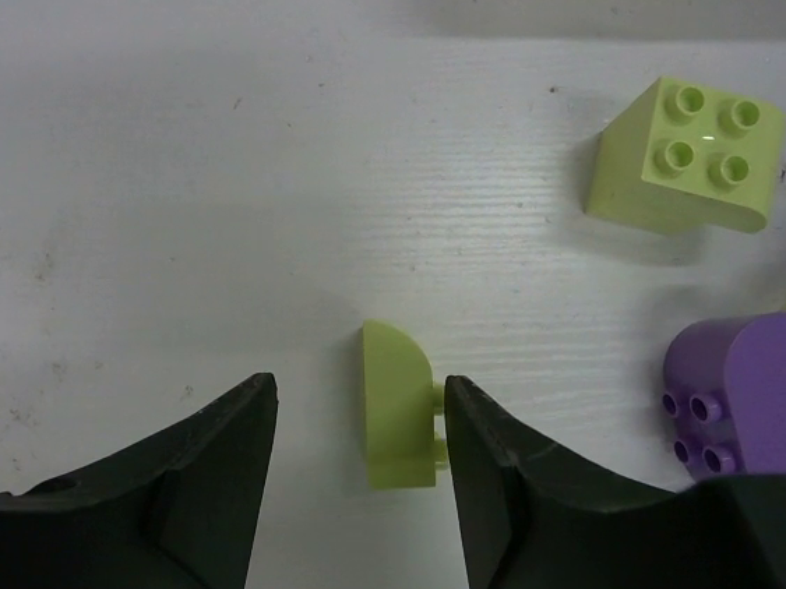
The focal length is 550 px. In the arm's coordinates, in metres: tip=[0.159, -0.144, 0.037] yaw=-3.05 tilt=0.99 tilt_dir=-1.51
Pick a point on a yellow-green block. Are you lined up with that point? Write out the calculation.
Yellow-green block: pixel (687, 158)
Spot straight below the gripper: (366, 385)
Gap right in the image ≈ 0.088 m
Gap up in the image ≈ 0.062 m
Image right, in the arm's axes = (cos(yaw), sin(yaw)) = (cos(-3.05), sin(-3.05)) = (-0.996, -0.091)
Image up, in the arm's axes = (-sin(yaw), cos(yaw)) = (0.091, -0.996)
Move = gap right × image right + gap up × image up = 0.088 × (-0.996, -0.091) + 0.062 × (0.091, -0.996) = (-0.082, -0.070) m
Goal = tip + move = (0.159, -0.144) + (-0.082, -0.070) = (0.077, -0.214) m
Distance to move = √((-0.082)² + (-0.070)²) = 0.108 m
Lined up (within 0.02 m)? 0.108 ≥ 0.02, so no
